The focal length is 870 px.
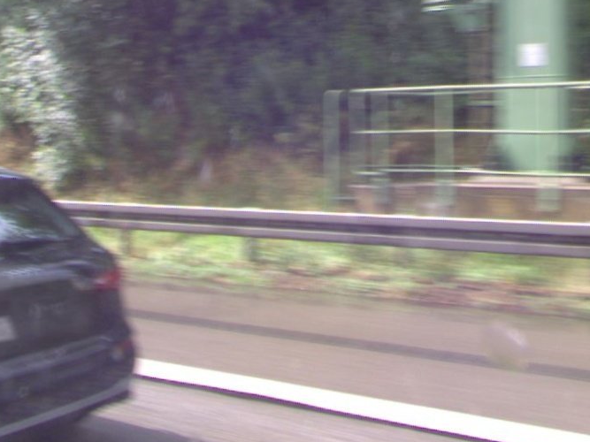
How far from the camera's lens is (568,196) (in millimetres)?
9339

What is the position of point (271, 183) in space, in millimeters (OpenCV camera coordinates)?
(-371, -580, 13815)

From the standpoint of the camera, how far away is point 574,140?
10.2 metres

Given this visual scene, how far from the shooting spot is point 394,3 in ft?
47.5

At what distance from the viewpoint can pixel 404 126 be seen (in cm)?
1294

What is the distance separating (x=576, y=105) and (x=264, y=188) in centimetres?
483

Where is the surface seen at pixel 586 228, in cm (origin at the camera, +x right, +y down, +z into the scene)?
(308, 8, 915)

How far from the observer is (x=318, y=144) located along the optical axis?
13.8 meters

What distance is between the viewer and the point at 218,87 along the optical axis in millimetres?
15486

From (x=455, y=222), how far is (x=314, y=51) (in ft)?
25.8

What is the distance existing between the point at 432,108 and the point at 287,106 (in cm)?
247

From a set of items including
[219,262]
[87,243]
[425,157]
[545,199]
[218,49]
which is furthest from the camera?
[218,49]

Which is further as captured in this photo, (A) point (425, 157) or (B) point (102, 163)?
(B) point (102, 163)

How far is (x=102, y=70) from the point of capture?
1587 cm

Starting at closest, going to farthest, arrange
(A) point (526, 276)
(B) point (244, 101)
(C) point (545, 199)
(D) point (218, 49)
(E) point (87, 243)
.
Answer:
(E) point (87, 243), (A) point (526, 276), (C) point (545, 199), (B) point (244, 101), (D) point (218, 49)

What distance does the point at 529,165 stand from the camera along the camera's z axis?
33.3 ft

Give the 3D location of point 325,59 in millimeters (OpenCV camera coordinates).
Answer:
(507, -2632, 14506)

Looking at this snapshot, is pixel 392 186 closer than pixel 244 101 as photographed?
Yes

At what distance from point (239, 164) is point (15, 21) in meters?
8.51

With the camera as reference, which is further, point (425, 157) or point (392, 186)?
point (425, 157)

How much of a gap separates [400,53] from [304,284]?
6.20 m

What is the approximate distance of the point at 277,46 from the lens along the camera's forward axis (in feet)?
50.8

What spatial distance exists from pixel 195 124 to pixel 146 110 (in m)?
0.89
